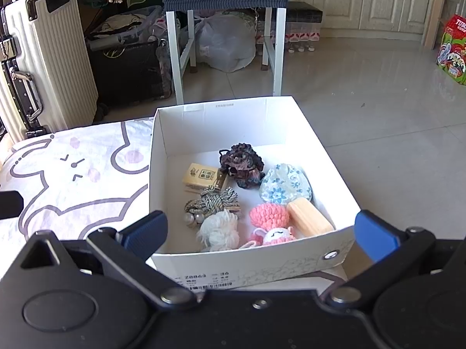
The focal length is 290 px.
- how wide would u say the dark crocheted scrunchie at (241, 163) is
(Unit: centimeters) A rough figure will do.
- approx. 8 centimeters
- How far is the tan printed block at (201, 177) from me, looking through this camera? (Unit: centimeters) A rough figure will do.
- approx. 50 centimeters
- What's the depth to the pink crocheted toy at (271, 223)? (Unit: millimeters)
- approx. 417 millimeters
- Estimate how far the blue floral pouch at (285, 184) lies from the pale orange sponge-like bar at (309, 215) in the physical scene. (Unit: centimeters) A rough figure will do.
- approx. 8 centimeters
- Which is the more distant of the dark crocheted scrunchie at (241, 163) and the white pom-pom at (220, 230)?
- the dark crocheted scrunchie
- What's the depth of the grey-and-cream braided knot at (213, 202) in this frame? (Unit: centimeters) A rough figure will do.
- approx. 45 centimeters
